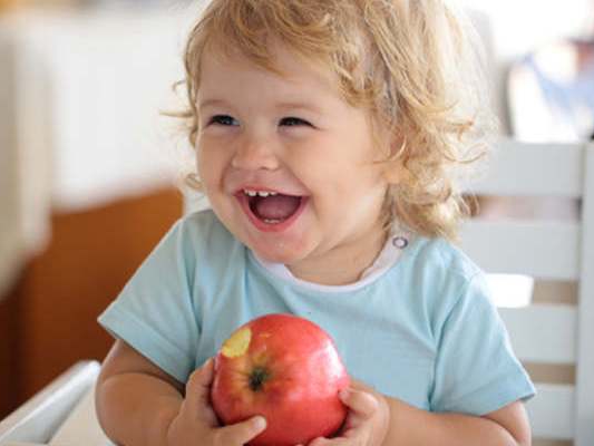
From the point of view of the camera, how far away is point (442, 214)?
1088 mm

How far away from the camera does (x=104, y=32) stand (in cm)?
242

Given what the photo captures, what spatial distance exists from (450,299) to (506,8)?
254cm

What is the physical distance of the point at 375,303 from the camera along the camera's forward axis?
104cm

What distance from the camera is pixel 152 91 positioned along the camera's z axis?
98.3 inches

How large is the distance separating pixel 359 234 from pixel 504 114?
63.1 inches

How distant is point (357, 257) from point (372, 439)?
0.21 m

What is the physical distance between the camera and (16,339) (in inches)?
89.2

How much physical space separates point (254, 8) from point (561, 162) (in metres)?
0.43

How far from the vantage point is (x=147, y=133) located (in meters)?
2.47

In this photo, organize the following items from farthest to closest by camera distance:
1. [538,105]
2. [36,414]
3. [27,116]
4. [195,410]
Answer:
[538,105] > [27,116] > [36,414] > [195,410]

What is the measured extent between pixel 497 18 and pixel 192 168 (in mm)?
2357

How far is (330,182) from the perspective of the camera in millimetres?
966

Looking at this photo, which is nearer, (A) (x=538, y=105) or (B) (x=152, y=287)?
(B) (x=152, y=287)

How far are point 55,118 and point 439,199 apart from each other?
1220 millimetres

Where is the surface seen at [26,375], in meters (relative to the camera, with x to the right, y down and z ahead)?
(-0.50, 0.28, 2.28)

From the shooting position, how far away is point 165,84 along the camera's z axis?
2537mm

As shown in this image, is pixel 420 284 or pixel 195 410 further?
pixel 420 284

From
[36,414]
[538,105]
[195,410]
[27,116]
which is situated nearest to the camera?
[195,410]

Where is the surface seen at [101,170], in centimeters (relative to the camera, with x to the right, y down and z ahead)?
(-37, -10, 235)

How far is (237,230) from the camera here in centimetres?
99

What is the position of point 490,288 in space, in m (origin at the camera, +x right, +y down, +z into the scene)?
(0.17, 0.06, 1.07)

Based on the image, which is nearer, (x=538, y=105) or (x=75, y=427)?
(x=75, y=427)
